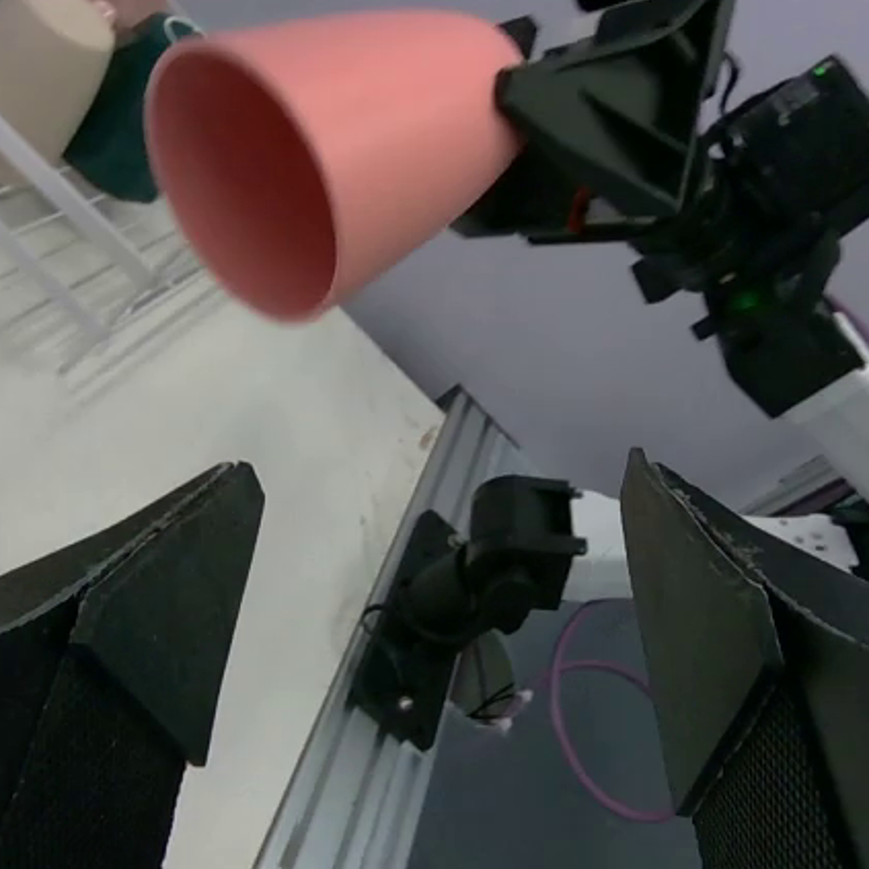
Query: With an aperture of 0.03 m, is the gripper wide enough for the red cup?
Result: no
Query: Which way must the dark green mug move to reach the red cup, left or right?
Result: right
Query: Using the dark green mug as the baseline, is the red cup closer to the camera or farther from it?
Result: closer
